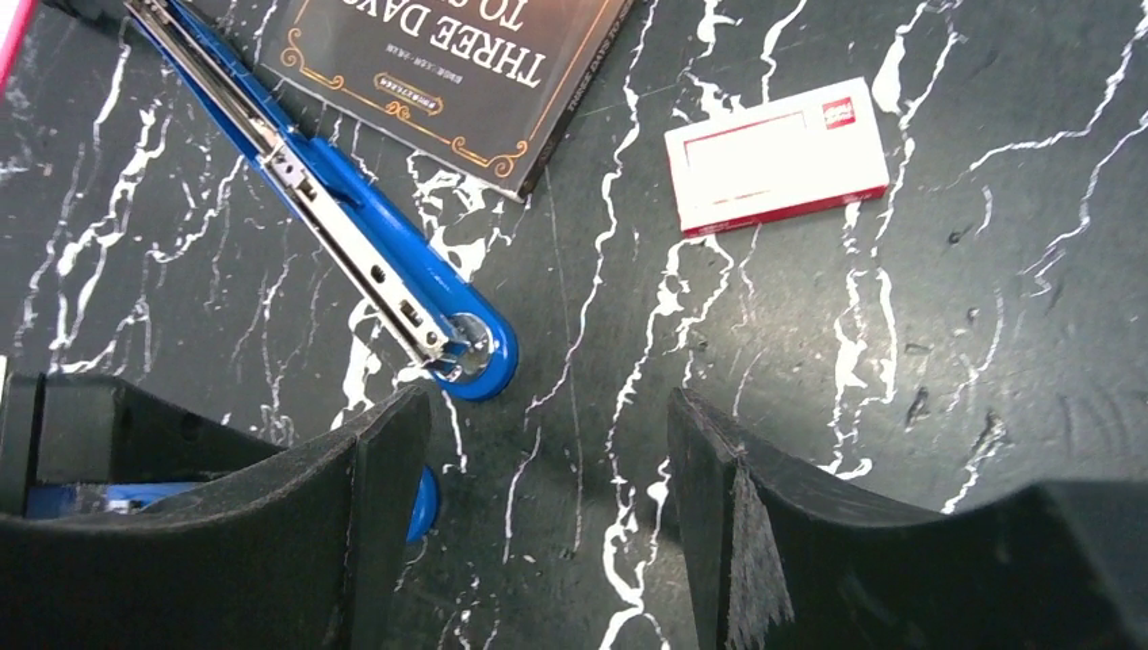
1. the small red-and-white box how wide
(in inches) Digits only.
1.6
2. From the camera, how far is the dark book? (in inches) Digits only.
10.0
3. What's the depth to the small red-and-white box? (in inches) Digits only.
8.0
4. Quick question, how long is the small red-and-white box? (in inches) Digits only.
2.7
